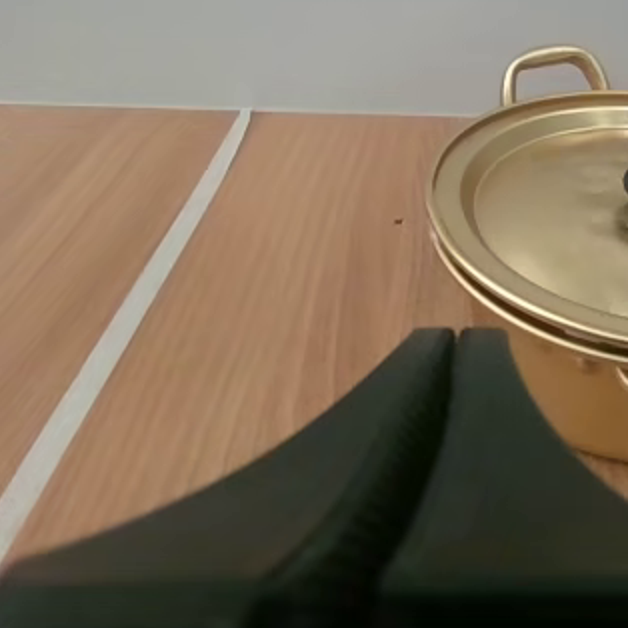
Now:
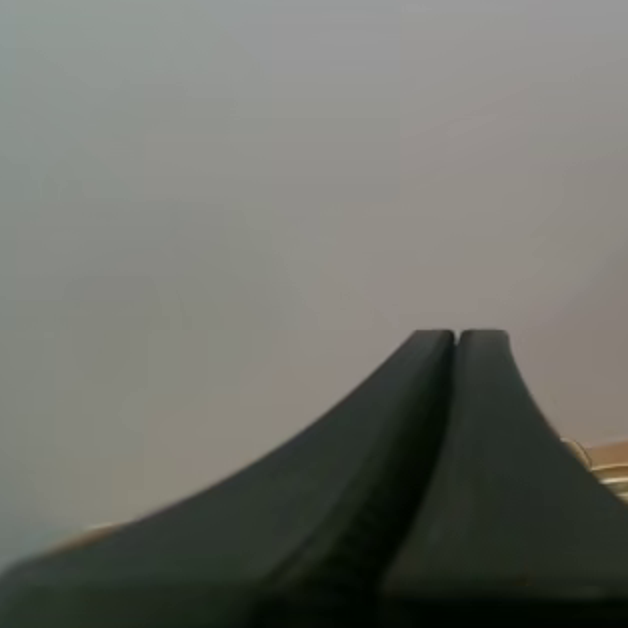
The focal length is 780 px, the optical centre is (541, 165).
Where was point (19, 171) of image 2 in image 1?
out of view
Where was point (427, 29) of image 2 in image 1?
out of view
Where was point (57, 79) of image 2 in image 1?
out of view
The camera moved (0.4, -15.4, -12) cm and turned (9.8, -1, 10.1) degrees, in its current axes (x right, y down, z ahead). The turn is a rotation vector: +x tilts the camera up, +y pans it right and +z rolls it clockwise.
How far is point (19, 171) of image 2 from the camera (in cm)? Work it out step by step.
Match in image 1: out of view, so can't triangulate
Estimated depth ≈ 49.5 cm
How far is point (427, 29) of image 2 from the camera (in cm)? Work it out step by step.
Match in image 1: out of view, so can't triangulate
Estimated depth ≈ 49.3 cm
